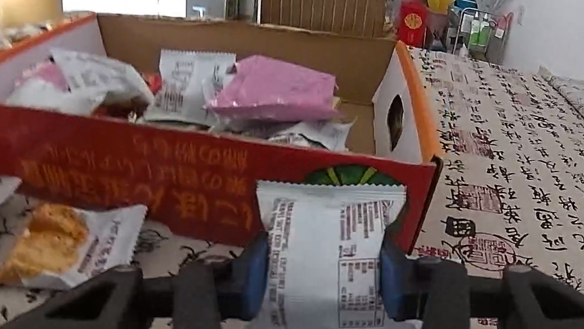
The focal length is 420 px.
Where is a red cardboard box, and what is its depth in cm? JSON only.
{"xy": [196, 180], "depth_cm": 19.1}
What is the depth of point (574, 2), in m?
1.139
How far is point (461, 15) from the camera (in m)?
1.828
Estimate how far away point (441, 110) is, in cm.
42.2
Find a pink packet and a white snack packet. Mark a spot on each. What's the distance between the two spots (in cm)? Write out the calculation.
Pink packet: at (266, 89), depth: about 22.6 cm
White snack packet: at (326, 233), depth: about 12.8 cm
Offset in the image plane: about 6.6 cm
Depth offset = 22.6 - 12.8 = 9.8 cm
Total distance = sqrt(offset in the image plane^2 + depth offset^2) = sqrt(6.6^2 + 9.8^2) = 11.8 cm
